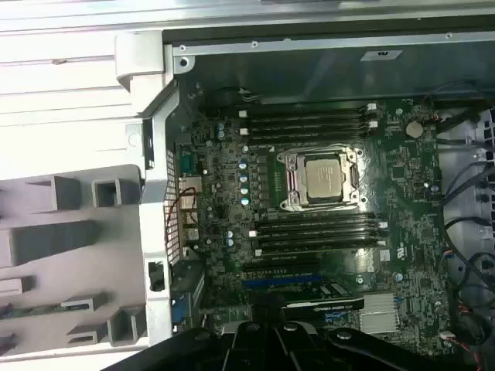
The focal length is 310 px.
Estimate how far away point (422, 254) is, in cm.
35.9
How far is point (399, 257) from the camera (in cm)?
35.9
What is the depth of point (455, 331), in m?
0.35
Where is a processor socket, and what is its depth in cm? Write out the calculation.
Pixel: (322, 175)
Edge pixels: (287, 180), (358, 176)
Size in pixels = √((358 − 287)² + (180 − 176)²) = 71 px
True size ≈ 8.3 cm
Depth = focal length × true size ÷ size in pixels = 310 × 8.3 ÷ 71 = 36.2 cm
